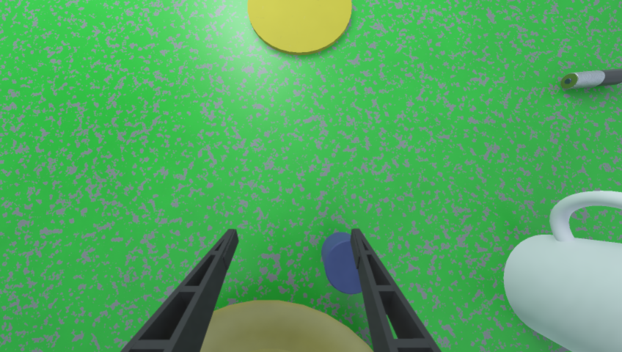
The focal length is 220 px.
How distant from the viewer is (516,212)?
192 mm

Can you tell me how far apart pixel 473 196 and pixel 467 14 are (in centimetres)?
18.5

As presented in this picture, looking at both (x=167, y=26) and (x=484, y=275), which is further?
(x=167, y=26)

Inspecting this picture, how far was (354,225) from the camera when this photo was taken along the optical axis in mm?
190

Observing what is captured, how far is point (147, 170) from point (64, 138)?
8.5 centimetres

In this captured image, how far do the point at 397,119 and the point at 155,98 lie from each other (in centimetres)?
23.0

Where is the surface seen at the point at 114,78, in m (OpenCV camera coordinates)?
(-0.190, -0.094, 0.207)

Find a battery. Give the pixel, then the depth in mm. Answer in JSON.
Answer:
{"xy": [592, 78], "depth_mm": 195}

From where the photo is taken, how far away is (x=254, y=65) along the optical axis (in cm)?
21.0

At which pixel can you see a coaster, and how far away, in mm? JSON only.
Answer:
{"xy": [299, 23], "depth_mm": 212}

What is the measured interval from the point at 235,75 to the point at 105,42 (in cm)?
13.4

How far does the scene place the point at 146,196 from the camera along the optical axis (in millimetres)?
192

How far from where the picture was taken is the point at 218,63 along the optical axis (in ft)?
0.69

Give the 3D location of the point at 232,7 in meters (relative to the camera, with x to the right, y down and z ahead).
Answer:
(-0.080, -0.171, 0.218)

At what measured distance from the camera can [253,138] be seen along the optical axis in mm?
200

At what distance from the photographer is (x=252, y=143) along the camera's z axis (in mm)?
199

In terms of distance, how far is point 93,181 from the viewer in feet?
0.64

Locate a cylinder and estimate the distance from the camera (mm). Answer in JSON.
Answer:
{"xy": [340, 263], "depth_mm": 142}
